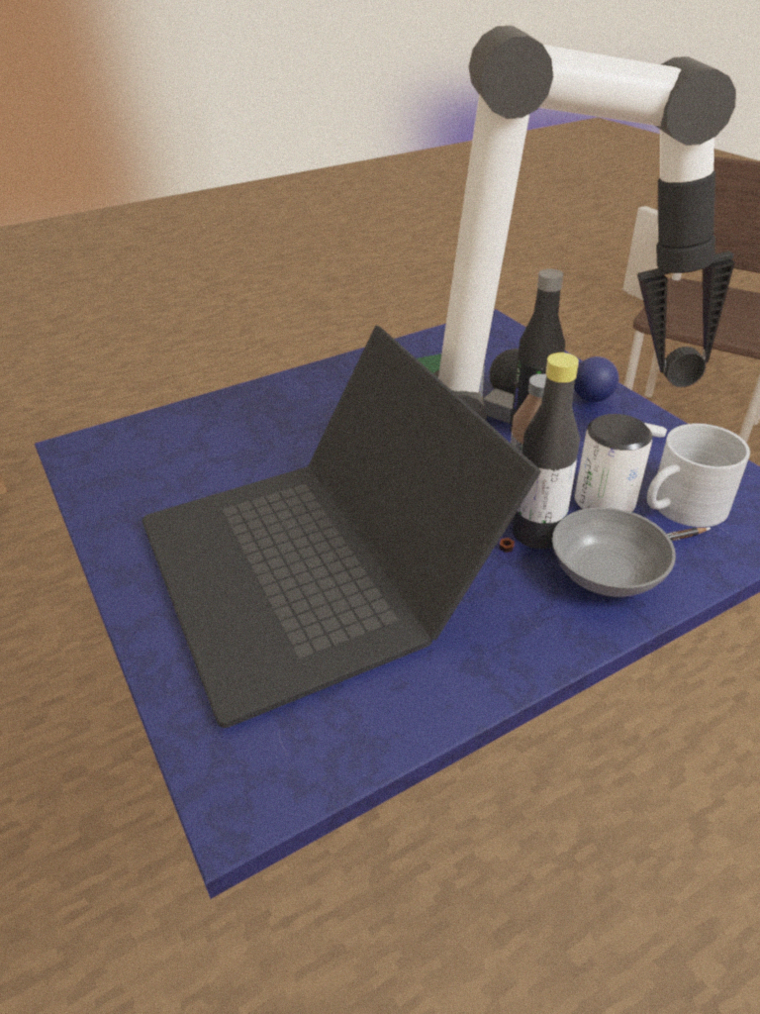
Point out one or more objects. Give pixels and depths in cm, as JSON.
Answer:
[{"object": "bottle", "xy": [550, 455], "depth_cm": 79.1}, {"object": "mug", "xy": [697, 483], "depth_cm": 86.4}]

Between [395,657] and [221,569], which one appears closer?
[395,657]

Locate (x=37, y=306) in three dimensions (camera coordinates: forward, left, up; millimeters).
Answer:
(3606, 1658, 969)

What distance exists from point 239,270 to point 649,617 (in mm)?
3530

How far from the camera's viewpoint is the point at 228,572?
2.757ft

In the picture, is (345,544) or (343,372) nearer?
(345,544)

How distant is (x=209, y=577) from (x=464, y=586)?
0.960 ft

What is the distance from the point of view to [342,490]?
0.921 metres

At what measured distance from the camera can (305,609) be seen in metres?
0.793

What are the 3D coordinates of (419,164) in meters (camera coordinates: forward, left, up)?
(5.321, -0.279, 2.440)

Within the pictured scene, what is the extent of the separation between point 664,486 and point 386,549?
350 mm

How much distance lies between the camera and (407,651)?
29.62 inches

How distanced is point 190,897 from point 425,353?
1132mm

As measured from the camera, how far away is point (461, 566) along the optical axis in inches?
29.06

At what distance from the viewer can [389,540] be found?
2.738ft

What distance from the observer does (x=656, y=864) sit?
1.482 meters

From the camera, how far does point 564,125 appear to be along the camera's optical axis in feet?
20.037
